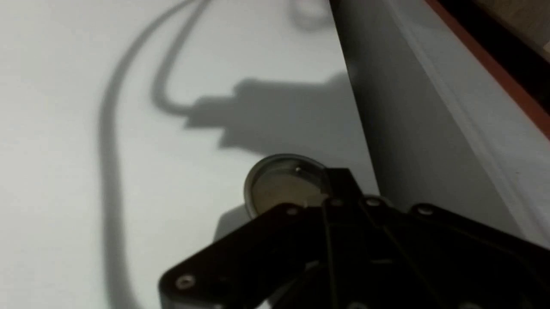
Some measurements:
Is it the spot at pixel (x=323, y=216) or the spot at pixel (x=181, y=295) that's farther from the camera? It would be the spot at pixel (x=323, y=216).
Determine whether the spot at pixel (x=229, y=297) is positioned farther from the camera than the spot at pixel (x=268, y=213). No.
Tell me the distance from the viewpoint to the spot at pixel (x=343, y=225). The spot at pixel (x=343, y=225) sits about 10.4cm away.
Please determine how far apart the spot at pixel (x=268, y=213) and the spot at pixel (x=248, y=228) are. About 1.3cm.
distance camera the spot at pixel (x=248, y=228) Somewhere near 10.9cm.
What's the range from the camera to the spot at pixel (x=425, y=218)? 11.6cm from the camera.
